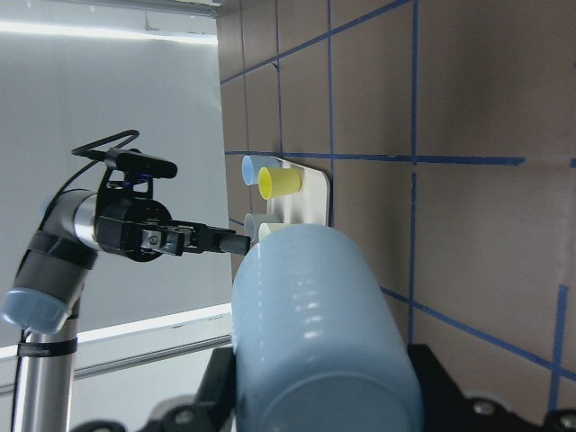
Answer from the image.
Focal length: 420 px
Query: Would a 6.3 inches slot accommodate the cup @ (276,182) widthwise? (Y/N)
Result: Y.
